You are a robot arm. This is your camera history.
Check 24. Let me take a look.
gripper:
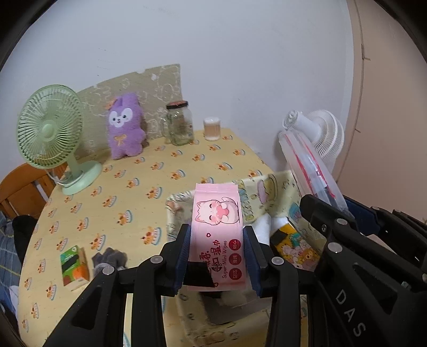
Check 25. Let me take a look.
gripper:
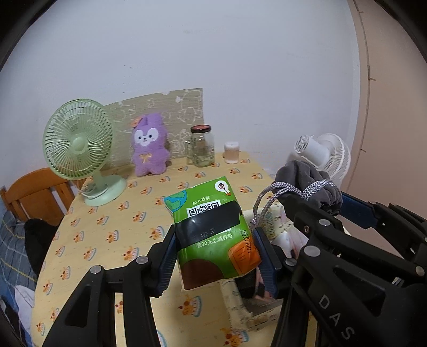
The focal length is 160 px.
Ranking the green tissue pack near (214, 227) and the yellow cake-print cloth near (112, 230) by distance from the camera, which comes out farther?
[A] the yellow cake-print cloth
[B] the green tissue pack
[A]
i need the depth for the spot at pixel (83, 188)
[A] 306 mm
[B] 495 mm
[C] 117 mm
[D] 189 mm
[B]
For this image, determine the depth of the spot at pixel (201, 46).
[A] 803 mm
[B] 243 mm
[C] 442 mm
[C]
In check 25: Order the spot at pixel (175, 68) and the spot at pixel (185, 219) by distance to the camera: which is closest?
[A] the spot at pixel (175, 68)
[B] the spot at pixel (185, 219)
[B]
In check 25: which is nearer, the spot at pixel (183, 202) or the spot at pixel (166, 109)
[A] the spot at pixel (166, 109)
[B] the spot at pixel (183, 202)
[B]
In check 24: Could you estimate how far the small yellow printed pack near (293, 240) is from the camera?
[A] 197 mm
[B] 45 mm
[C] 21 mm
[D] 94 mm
[A]
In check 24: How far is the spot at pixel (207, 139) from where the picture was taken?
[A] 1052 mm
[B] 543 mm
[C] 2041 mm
[B]
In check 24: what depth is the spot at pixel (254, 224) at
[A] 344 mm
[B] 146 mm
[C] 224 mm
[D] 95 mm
[C]
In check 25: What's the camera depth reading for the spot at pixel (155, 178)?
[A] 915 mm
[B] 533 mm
[B]
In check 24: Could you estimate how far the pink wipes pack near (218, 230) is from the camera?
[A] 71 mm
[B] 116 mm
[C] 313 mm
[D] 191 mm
[B]
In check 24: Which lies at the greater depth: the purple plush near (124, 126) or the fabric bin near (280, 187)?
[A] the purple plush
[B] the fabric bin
[A]
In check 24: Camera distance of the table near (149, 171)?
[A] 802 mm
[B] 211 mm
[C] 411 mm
[C]
